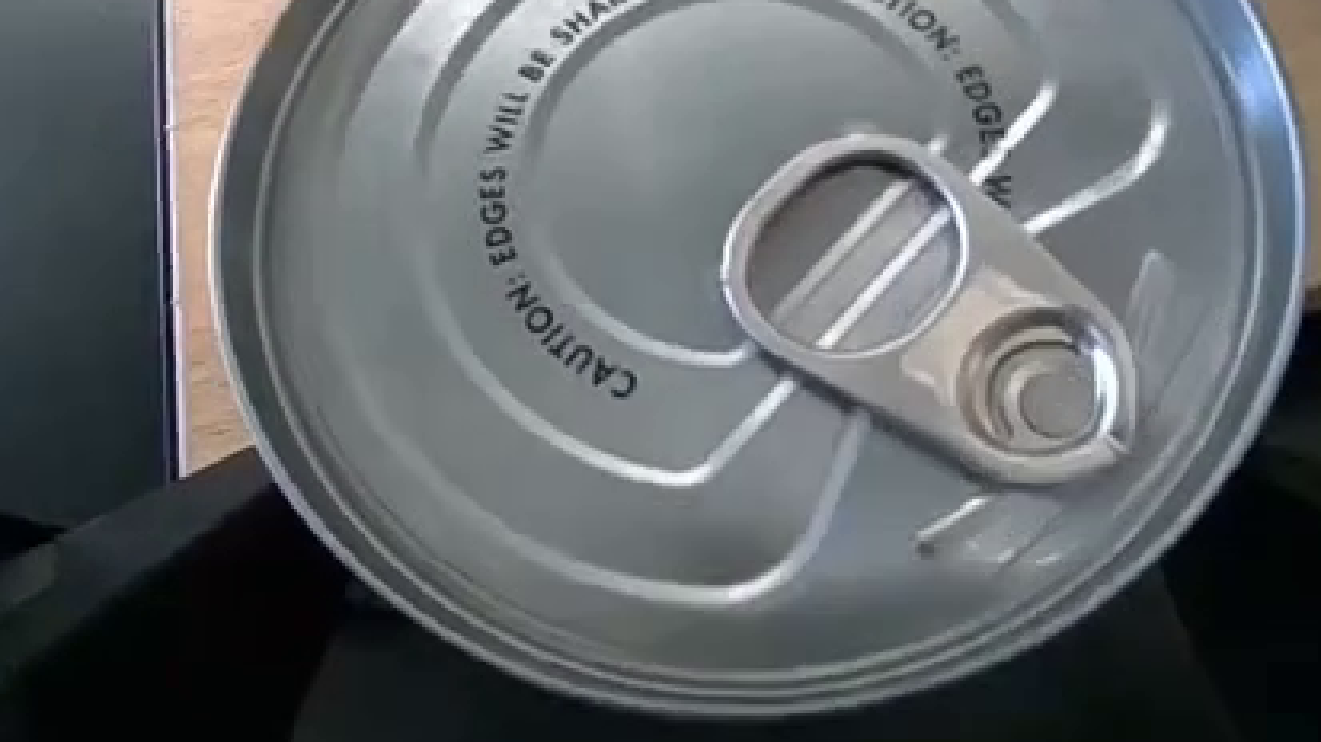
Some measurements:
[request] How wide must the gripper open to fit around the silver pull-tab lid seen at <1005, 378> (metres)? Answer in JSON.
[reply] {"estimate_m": 0.022}
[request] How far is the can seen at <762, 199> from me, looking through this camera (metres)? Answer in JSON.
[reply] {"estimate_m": 0.100}
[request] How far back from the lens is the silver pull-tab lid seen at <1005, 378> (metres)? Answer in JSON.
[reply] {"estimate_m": 0.094}
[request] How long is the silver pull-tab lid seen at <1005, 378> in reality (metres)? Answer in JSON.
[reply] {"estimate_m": 0.039}
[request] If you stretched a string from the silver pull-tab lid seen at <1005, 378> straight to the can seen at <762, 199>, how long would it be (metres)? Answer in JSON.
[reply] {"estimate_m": 0.028}
